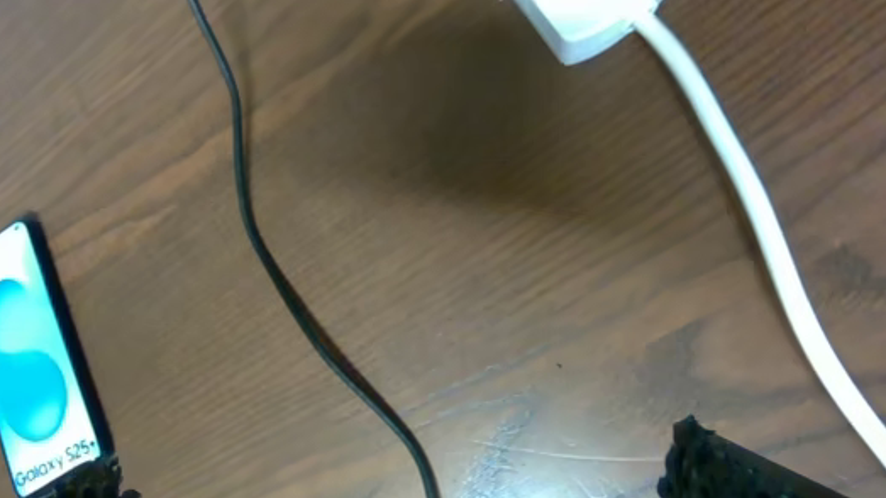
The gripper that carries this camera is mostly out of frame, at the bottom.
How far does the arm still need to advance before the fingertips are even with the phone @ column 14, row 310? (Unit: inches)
8.7 in

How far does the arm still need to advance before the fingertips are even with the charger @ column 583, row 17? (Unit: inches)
6.8 in

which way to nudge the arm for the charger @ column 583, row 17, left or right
right

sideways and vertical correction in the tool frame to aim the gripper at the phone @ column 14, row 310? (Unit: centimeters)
left by 21.6 cm; down by 7.6 cm

